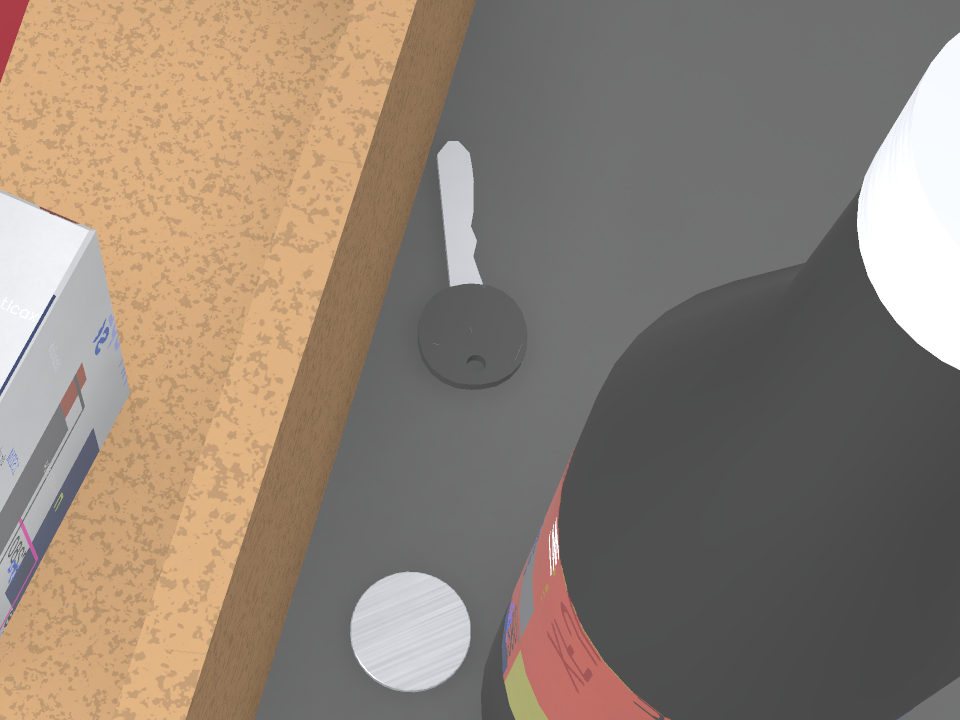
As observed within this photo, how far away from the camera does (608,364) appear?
40.7 cm

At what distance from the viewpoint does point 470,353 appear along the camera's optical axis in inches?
15.80

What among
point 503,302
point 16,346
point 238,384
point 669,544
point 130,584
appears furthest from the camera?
point 503,302

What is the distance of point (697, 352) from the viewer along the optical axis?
9.11 inches

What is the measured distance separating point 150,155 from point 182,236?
2.0 cm

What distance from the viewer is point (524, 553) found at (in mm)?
390

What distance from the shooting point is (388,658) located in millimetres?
378

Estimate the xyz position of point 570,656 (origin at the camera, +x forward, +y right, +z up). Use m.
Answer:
(0.280, 0.013, -0.042)

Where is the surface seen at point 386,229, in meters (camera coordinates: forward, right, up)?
(0.361, -0.017, 0.024)

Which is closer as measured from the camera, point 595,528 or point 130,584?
point 595,528

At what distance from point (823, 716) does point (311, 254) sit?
0.096 metres

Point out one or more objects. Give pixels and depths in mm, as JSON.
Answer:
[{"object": "coin", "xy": [410, 631], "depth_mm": 380}]

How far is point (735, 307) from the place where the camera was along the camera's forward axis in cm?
23.1

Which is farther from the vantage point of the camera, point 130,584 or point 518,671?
point 130,584

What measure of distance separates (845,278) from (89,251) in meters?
0.167

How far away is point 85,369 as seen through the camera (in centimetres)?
35.0

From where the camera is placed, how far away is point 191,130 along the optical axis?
0.414 m

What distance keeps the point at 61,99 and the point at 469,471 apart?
0.385 feet
